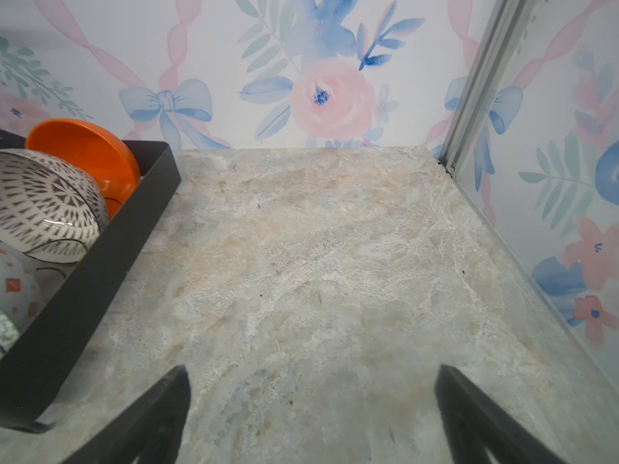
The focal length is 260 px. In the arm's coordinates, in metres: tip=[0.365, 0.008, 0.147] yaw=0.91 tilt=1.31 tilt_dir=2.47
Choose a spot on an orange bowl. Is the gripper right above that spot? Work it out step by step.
Orange bowl: at (71, 139)
Spot straight below the gripper: (306, 457)
Error right in the image ≈ -0.270 m
Error up in the image ≈ 0.253 m
Image right, in the arm's axes = (cos(yaw), sin(yaw)) = (cos(0.91), sin(0.91)) = (0.614, 0.790)
Image up, in the arm's axes = (-sin(yaw), cos(yaw)) = (-0.790, 0.614)
Move = error right · image right + error up · image up = -0.270 · (0.614, 0.790) + 0.253 · (-0.790, 0.614) = (-0.366, -0.058) m
New position = tip + move = (0.365, 0.008) + (-0.366, -0.058) = (-0.001, -0.050) m
Length of the move = √((-0.366)² + (-0.058)²) = 0.371 m
Lined up (within 0.02 m)? 0.371 ≥ 0.02, so no
